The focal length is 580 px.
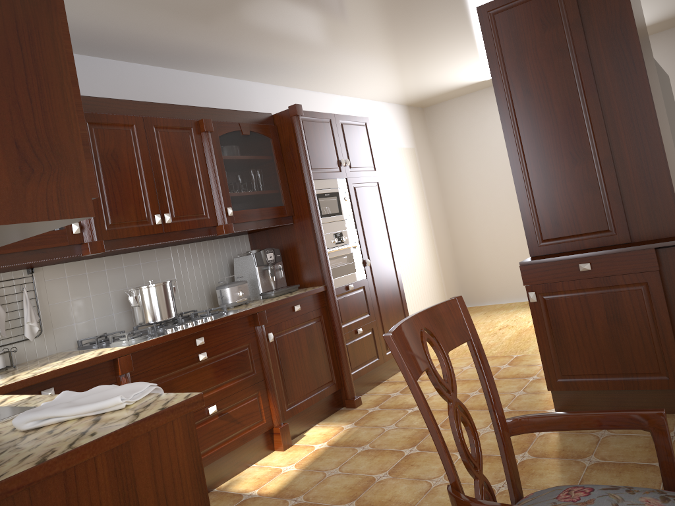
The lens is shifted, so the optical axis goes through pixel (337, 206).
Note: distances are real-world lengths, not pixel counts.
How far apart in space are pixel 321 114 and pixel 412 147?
2581mm

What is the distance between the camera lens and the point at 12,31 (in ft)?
3.92

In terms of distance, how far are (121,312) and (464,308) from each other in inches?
102

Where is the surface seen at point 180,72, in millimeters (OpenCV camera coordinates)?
(-1079, -922, 3998)

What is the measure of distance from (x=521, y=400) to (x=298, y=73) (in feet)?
9.41

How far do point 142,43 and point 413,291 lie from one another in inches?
147

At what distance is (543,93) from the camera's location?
304 centimetres

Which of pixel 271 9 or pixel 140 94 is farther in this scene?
pixel 140 94

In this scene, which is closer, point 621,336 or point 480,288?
point 621,336

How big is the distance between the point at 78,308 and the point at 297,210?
1.49 metres

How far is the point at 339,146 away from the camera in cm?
436

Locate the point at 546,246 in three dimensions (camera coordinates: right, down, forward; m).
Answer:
(1.10, 0.21, 3.09)

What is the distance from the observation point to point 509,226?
661cm

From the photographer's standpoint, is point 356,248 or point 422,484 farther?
point 356,248

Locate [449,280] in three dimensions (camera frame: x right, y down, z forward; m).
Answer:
(1.31, 0.86, 6.78)

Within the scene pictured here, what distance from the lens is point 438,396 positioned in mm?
3676

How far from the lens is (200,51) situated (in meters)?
3.73

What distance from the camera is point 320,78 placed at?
488 cm

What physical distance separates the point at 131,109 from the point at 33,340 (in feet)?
4.13

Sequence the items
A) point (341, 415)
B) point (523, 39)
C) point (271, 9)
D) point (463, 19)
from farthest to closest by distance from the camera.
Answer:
point (463, 19) > point (341, 415) > point (271, 9) > point (523, 39)

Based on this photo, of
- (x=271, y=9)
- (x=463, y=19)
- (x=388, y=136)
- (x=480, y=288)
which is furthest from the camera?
(x=480, y=288)

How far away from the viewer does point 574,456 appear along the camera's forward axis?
247 centimetres

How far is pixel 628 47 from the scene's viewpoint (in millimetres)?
2821
